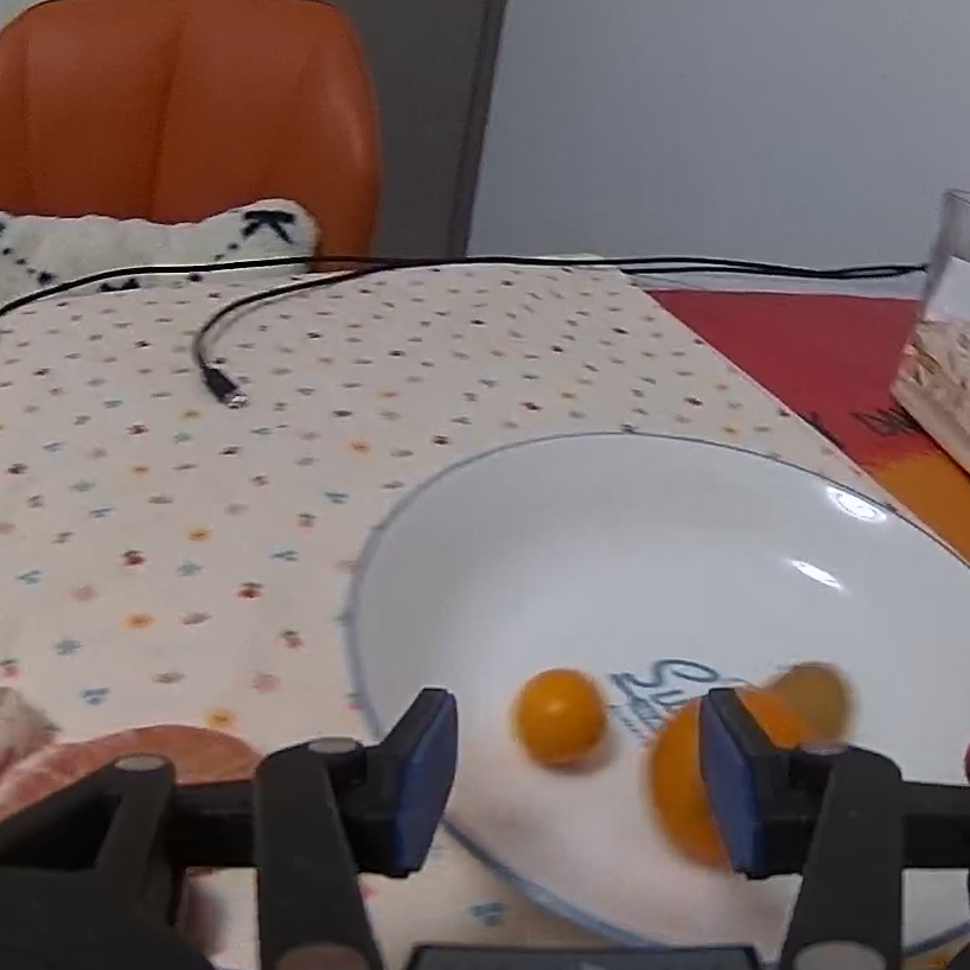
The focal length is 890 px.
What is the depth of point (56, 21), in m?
0.662
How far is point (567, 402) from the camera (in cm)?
41.5
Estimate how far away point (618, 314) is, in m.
0.524
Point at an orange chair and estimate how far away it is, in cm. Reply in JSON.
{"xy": [152, 112], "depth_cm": 72.4}
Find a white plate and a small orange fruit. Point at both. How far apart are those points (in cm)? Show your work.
White plate: at (473, 479), depth ≈ 27.5 cm
Small orange fruit: at (557, 714), depth ≈ 21.6 cm
Gap across the image ≈ 6.6 cm
Depth gap = 27.5 − 21.6 = 5.9 cm
Total distance = √(gap across the image² + depth gap²) = √(6.6² + 5.9²) = 8.9 cm
